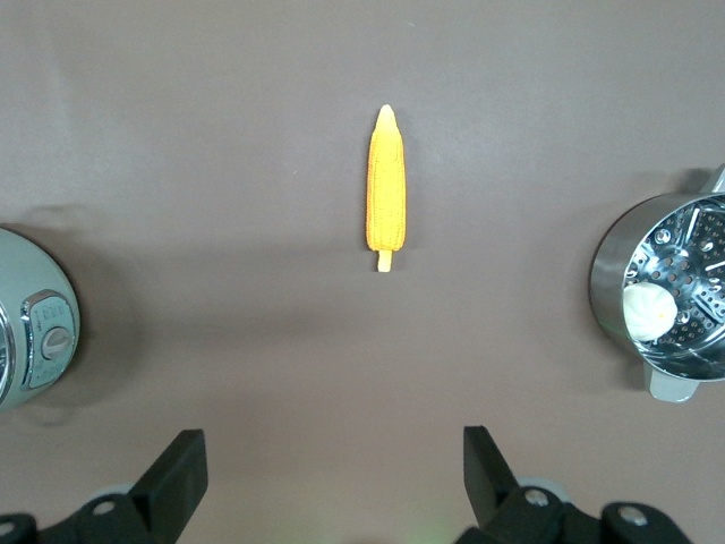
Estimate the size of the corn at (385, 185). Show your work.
True span ≈ 20.8 cm
Opposite edges: (385, 105), (385, 271)
Span in pixels = 271 - 105 = 166 px
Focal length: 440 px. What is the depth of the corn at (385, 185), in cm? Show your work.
Distance from the camera = focal length × true span / span in pixels = 440 × 20.8 / 166 = 55.1 cm
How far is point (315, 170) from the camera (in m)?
0.577
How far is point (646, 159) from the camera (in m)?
0.571
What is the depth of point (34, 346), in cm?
50.5
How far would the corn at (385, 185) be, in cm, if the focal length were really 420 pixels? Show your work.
Distance from the camera = focal length × true span / span in pixels = 420 × 20.8 / 166 = 52.6 cm
